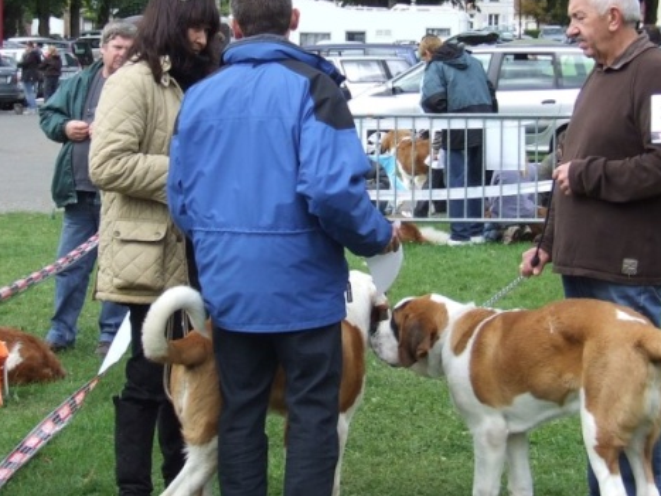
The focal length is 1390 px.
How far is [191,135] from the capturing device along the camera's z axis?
479 centimetres

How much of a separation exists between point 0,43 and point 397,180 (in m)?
35.8

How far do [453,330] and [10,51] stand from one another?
38.5m

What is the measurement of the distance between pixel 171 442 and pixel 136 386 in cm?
39

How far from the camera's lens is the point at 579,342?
5103mm

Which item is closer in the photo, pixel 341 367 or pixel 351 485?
pixel 341 367

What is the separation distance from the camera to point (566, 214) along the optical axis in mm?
5413

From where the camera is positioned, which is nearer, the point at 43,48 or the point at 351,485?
the point at 351,485

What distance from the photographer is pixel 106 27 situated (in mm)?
8036

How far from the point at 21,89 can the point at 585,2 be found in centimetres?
3609

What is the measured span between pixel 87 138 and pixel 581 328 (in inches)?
171

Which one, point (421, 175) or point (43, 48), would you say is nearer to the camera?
point (421, 175)

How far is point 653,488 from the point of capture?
5.15m

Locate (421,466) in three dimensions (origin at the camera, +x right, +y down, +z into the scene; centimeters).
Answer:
(43, 104, 658)

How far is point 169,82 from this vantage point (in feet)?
18.1

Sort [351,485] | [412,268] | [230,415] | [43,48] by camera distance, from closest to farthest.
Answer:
[230,415] → [351,485] → [412,268] → [43,48]

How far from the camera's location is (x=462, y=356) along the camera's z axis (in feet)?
17.9

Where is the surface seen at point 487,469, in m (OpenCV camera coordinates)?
(0.61, 0.86, 5.41)

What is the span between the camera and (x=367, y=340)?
5.68 meters

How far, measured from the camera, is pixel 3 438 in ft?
23.4

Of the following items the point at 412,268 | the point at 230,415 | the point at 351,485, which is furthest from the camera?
the point at 412,268

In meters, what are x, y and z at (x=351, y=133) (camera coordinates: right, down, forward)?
(0.07, -0.39, 4.71)

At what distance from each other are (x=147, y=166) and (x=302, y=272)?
3.19ft
